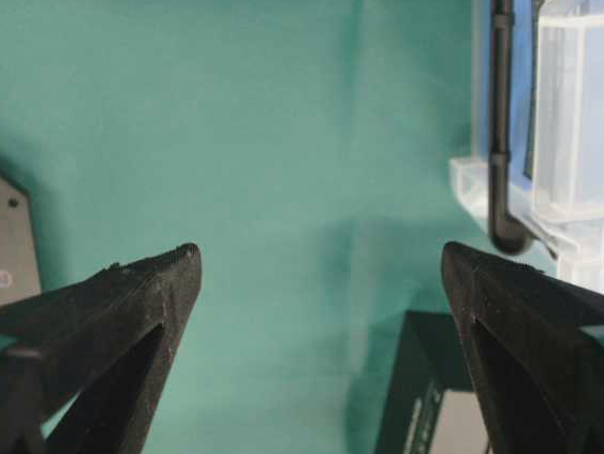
**Question:** What is the distance between the camera and pixel (54, 379)?
a. 9.4 centimetres b. 16.2 centimetres
**Answer:** a

**Question:** Determine the distance from pixel (371, 178) to pixel (116, 355).
a. 20.3 centimetres b. 29.6 centimetres c. 14.0 centimetres d. 43.2 centimetres
**Answer:** b

**Question:** Please determine whether pixel (89, 430) is closer to the camera than pixel (266, 378).
a. No b. Yes
**Answer:** b

**Question:** how far is it pixel (167, 220) to pixel (266, 378)
a. 3.6 centimetres b. 12.3 centimetres c. 6.7 centimetres
**Answer:** b

